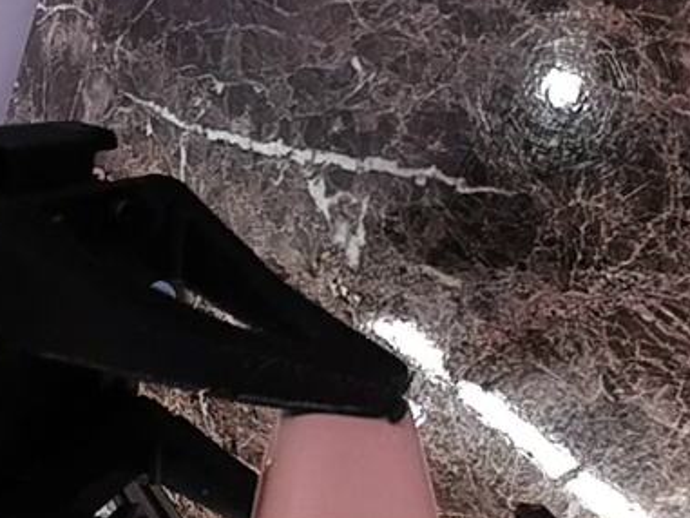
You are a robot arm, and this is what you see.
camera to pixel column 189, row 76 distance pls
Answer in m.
About 0.326 m.

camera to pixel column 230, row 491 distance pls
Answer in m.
About 0.145 m.

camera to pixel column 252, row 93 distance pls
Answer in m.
About 0.288 m.

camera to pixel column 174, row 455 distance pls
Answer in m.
About 0.152 m.

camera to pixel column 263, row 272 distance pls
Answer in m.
About 0.126 m.

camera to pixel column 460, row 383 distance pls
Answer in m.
About 0.209 m.

